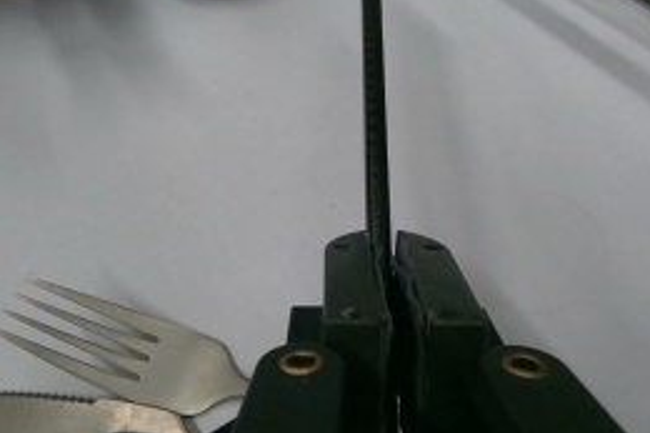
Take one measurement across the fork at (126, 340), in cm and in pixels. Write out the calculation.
Actual span ≈ 2.5 cm
Endpoints: (110, 391), (137, 310)
Span in the image = √((137 - 110)² + (391 - 310)²) = 85 px
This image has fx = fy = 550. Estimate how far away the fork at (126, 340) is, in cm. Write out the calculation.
Depth = focal length · actual span / span in the image = 550 · 2.5 / 85 = 16.2 cm
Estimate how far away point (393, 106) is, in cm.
19.1
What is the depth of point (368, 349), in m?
0.07
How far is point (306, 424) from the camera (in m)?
0.06
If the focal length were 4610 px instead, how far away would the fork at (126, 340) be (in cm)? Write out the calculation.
Depth = focal length · actual span / span in the image = 4610 · 2.5 / 85 = 135.6 cm
